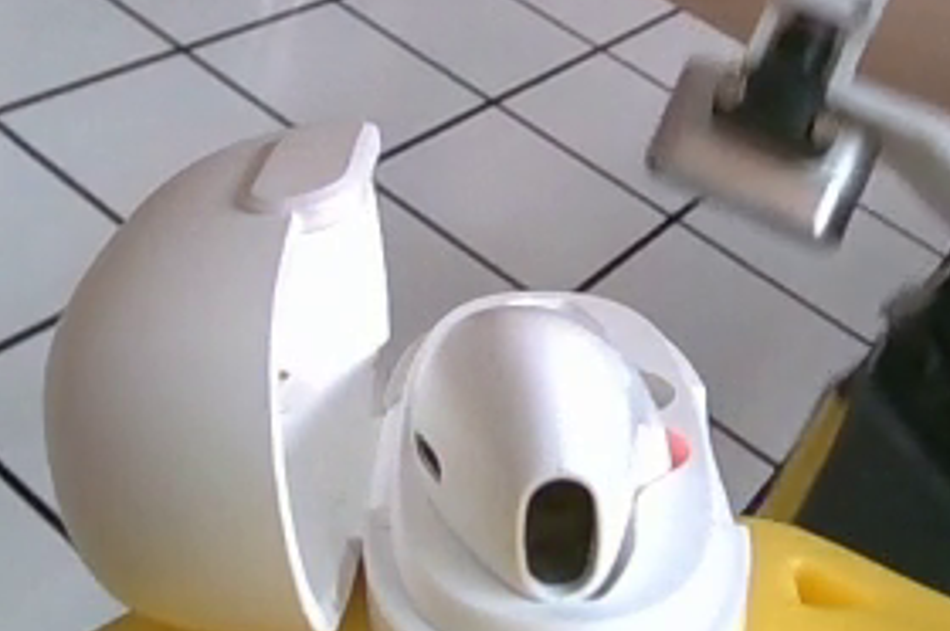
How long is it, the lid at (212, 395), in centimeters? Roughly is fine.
around 3 cm
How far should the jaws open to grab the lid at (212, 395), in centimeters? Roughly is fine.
About 2 cm across.
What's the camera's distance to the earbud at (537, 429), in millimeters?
66 mm from the camera.
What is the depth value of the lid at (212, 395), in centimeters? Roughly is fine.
6 cm, roughly.
